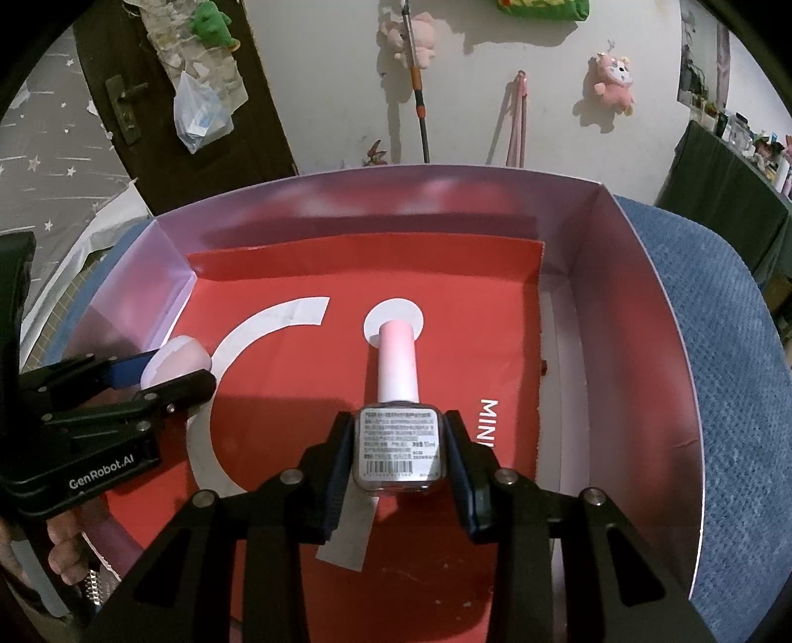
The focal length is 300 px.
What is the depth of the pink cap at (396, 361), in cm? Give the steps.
Actual size ≈ 1.6 cm
Edge pixels: (378, 361), (415, 361)
Apparent size = 415 − 378 = 37 px
Depth = focal length × actual size / apparent size = 300 × 1.6 / 37 = 13.0 cm
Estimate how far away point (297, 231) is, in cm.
17.8
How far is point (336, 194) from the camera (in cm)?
15.1
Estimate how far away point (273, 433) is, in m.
0.14
